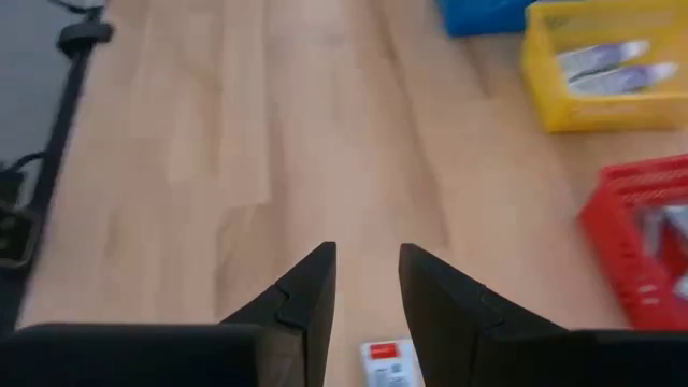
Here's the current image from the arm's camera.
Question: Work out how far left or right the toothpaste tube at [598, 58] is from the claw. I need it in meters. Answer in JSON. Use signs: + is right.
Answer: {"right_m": 0.229}

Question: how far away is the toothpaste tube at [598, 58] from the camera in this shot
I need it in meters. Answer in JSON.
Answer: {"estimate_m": 0.322}

